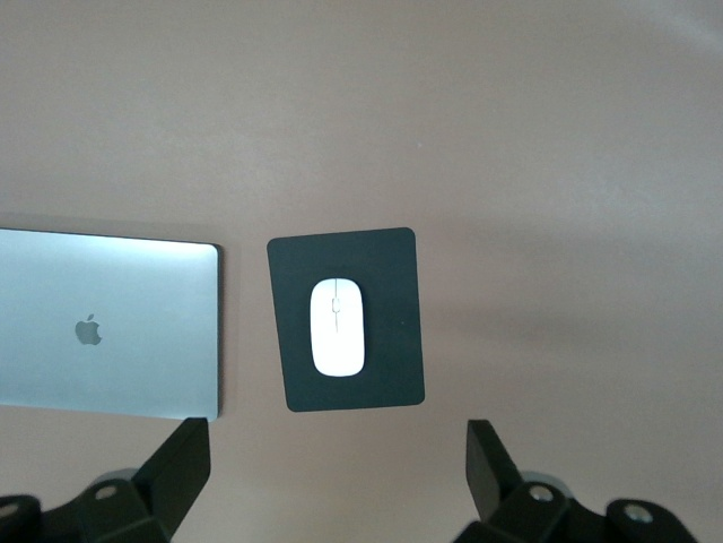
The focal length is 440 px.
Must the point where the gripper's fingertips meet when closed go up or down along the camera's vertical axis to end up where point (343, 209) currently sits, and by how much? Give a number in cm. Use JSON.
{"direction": "up", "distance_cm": 13.5}

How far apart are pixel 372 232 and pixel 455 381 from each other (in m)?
0.199

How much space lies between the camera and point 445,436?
1.717 feet

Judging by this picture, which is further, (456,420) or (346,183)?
(456,420)

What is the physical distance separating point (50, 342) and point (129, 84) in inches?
12.09

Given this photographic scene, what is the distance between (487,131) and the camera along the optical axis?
458mm

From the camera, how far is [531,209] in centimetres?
47.1

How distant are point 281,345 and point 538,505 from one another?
1.413ft

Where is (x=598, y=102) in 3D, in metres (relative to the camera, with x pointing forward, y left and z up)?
(0.450, -0.241, 0.180)

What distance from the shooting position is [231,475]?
0.541 m

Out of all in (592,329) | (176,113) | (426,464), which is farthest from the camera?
(426,464)

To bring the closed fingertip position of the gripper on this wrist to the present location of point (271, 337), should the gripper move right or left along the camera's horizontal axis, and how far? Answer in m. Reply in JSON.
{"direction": "left", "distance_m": 0.098}

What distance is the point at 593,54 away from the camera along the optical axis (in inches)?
17.39

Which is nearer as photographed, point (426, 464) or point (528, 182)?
point (528, 182)

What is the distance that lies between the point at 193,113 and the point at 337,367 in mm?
314

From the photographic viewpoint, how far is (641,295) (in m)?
0.486

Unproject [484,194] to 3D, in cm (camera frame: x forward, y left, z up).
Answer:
(47.0, -12.8, 8.8)

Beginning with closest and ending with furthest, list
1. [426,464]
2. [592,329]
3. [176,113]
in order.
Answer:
1. [176,113]
2. [592,329]
3. [426,464]

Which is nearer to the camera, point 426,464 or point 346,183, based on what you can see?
point 346,183

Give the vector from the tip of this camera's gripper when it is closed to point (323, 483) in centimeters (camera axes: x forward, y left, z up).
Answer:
(37.5, 4.1, -19.4)

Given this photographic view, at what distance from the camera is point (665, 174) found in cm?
46.1

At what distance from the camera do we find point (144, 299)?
49.2 cm

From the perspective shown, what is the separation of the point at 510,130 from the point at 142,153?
0.393 meters

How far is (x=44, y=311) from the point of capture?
1.638 feet

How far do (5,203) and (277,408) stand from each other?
384mm

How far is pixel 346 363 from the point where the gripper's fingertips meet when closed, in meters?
0.329

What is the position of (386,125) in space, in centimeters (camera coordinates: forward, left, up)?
(45.9, -2.3, 15.9)
